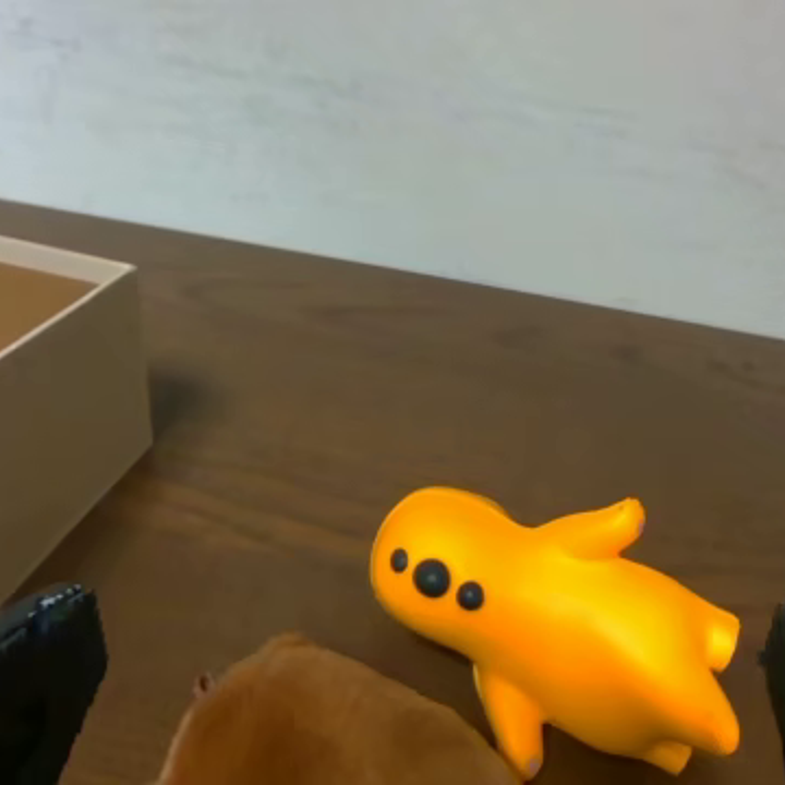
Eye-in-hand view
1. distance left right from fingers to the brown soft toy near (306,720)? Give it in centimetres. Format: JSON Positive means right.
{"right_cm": -3.4}
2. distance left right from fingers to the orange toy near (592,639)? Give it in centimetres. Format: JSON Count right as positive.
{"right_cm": 5.4}
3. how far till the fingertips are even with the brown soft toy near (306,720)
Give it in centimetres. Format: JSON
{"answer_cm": 6.7}
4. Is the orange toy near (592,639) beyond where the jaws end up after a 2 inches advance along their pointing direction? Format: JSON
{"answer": true}
